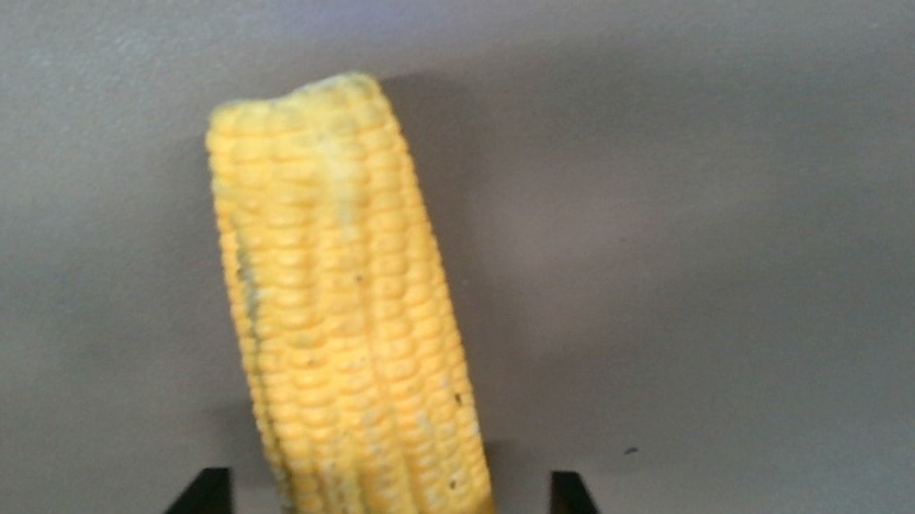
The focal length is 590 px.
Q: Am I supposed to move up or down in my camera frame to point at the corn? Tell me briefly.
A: Up, as the camera sees it.
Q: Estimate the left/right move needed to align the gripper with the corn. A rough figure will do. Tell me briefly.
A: For the corn: 7 millimeters to the left.
